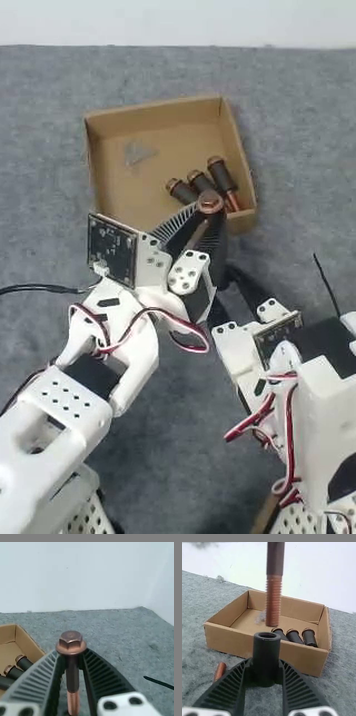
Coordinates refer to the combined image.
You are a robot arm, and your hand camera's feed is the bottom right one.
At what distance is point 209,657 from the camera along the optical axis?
0.716 ft

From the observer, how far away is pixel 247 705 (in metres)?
0.166

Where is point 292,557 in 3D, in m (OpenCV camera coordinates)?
(0.059, -0.179, 0.407)

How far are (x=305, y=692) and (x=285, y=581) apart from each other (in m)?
0.391

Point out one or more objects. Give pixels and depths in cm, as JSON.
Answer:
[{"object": "black sleeve", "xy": [266, 649], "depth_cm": 10.8}, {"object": "loose copper bolt", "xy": [220, 671], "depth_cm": 19.3}]

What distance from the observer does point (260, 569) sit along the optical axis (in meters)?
0.463

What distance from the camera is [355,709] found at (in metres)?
0.169

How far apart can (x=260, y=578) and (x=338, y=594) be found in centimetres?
21.7

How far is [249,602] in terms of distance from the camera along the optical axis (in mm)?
344

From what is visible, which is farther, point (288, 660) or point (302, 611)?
point (302, 611)

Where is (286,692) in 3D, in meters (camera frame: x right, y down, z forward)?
(0.009, 0.035, 0.089)

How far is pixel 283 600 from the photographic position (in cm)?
32.2

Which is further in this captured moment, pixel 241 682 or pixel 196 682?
pixel 196 682

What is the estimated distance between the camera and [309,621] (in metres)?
0.325

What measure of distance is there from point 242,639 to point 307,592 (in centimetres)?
28.0

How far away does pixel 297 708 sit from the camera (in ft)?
0.257

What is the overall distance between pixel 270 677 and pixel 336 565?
348mm

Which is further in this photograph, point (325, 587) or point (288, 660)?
point (325, 587)
